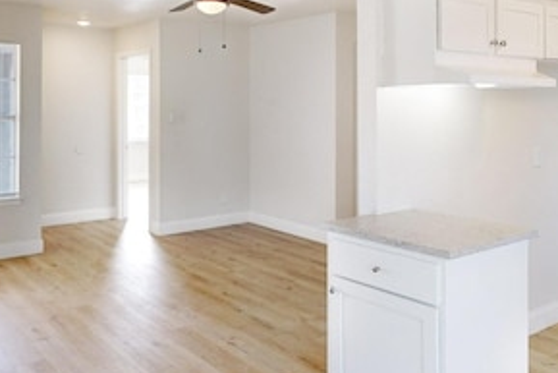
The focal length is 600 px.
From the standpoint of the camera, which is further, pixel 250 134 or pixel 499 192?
pixel 250 134

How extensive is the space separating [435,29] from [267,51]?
4649 mm

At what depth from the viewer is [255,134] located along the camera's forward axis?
7571 mm

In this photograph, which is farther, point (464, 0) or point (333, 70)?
point (333, 70)

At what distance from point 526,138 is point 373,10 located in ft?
5.06

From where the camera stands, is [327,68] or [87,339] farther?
[327,68]

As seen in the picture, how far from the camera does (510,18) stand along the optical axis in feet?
10.2

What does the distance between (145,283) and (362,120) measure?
2.87 meters

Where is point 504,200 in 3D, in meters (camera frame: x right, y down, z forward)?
(1.42, 0.07, 3.78)

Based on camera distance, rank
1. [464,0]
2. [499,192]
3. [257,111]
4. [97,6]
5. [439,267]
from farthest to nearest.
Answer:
[257,111], [97,6], [499,192], [464,0], [439,267]

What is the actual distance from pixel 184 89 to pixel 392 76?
4420 millimetres

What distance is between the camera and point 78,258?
6.23m

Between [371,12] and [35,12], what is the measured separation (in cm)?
433

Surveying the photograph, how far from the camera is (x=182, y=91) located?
7.04 m

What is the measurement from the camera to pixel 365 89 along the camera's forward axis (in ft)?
10.4

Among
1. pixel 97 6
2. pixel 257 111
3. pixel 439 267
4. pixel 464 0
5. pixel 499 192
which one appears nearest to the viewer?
pixel 439 267

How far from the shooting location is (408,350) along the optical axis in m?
2.55

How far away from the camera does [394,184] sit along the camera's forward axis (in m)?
3.21

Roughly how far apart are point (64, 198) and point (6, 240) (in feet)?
5.14

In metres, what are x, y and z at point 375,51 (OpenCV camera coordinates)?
(0.51, -0.71, 3.08)

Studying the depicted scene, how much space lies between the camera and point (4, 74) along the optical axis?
6175mm

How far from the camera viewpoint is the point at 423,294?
2459mm

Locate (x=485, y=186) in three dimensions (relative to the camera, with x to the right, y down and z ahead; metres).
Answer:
(1.25, -0.01, 3.63)
